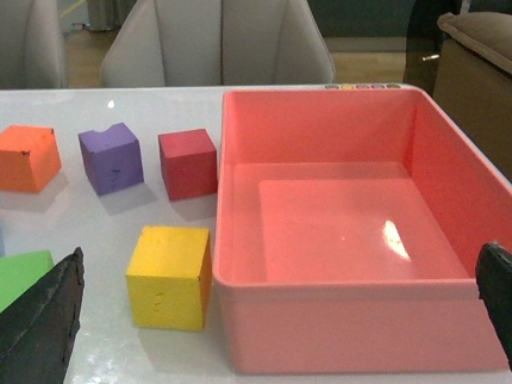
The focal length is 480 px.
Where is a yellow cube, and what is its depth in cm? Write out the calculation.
Location: (170, 274)
Opposite edges: (167, 329), (171, 226)
Apparent size = sqrt((171 - 167)^2 + (329 - 226)^2) = 103 px
True size: about 8.7 cm
Depth = focal length * true size / apparent size = 480 * 8.7 / 103 = 40.5 cm
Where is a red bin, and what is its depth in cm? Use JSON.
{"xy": [376, 309], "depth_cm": 31.7}
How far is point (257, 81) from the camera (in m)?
1.050
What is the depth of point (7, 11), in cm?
103.3
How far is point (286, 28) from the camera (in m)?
1.003
